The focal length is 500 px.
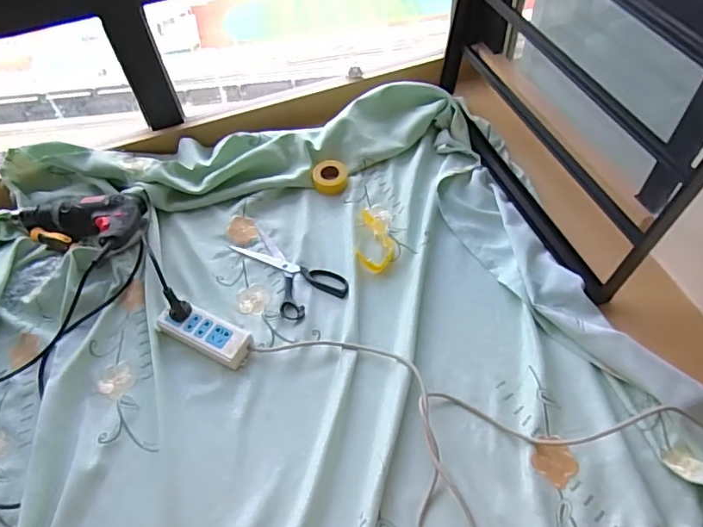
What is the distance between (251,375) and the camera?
77.1 cm

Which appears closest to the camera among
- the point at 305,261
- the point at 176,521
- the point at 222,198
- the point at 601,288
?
the point at 176,521

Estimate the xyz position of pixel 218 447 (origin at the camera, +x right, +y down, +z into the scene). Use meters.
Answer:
(-0.187, 0.258, 0.704)

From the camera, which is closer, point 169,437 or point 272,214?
point 169,437

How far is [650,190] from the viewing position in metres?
0.812

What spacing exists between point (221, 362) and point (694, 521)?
658 millimetres

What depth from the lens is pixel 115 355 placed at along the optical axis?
2.659 feet

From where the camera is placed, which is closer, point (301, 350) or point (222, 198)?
point (301, 350)

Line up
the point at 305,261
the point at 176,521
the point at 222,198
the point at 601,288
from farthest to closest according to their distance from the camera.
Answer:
1. the point at 222,198
2. the point at 305,261
3. the point at 601,288
4. the point at 176,521

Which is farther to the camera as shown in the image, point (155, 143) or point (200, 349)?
point (155, 143)

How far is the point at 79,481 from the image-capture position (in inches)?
26.79

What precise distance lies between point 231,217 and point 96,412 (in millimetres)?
402

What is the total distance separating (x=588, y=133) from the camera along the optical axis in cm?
104.8

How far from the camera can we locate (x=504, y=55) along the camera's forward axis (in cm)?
112.5

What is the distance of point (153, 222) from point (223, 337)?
317mm

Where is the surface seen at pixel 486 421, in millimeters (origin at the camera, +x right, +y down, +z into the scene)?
(189, 222, 708)

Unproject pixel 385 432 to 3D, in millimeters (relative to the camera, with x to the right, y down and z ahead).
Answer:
(47, 235, 698)

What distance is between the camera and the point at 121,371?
794mm

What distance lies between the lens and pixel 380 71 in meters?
1.105

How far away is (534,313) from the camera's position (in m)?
0.778

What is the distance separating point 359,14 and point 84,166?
0.673 metres

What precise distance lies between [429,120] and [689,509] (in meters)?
0.760

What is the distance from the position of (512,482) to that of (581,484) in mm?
89
